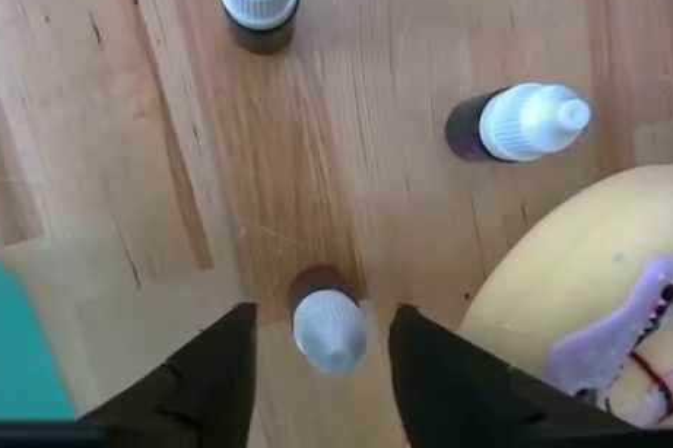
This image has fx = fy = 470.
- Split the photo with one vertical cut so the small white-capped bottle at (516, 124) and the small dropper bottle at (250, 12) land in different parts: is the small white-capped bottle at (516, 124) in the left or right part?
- Right.
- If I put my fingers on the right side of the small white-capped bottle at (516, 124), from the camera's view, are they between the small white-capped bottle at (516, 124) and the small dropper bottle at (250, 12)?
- No.
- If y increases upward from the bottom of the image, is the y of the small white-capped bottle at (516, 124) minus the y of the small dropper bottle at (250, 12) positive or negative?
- Negative.
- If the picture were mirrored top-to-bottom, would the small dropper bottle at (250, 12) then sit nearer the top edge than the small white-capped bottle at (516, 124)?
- No.
